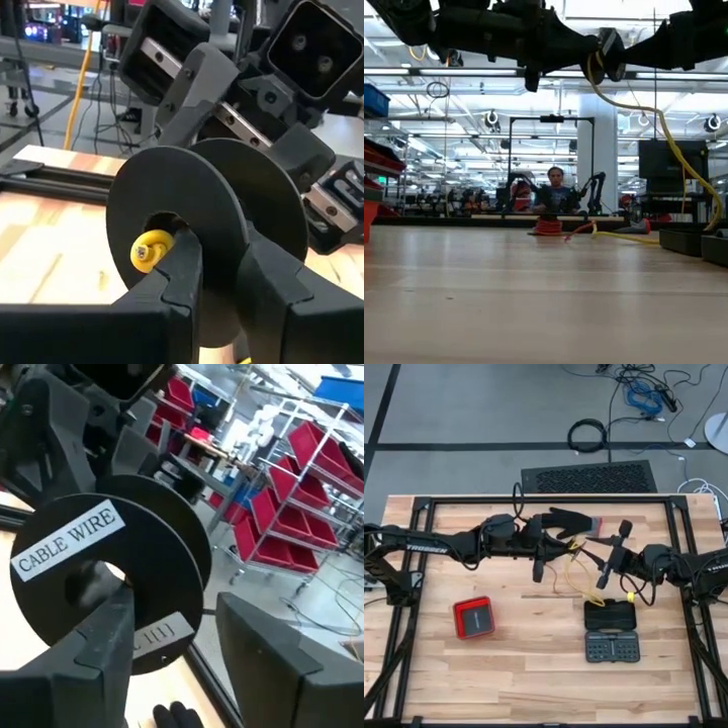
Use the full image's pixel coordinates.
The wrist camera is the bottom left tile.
How should the TCP move, along its own three axes, to reach the black spool @ (110, 575)?
(A) left 24 millimetres; up 2 millimetres; forward 17 millimetres
(B) right 24 millimetres; up 2 millimetres; forward 17 millimetres
(A) left 24 millimetres; up 2 millimetres; forward 17 millimetres
